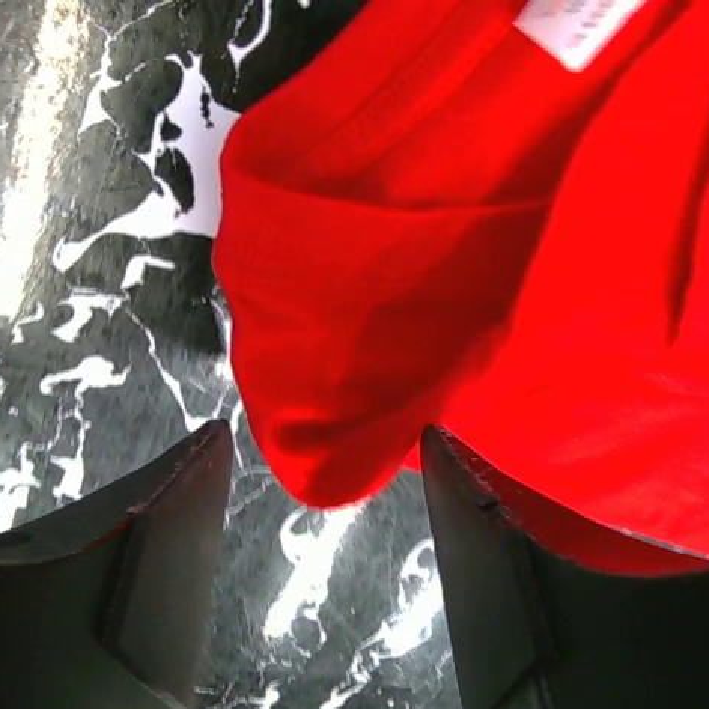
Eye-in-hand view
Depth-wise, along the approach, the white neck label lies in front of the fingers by 3.9 cm.
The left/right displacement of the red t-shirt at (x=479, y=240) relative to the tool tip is 3.7 cm right.
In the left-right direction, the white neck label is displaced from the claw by 4.7 cm right.
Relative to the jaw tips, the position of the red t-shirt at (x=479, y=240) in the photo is higher.
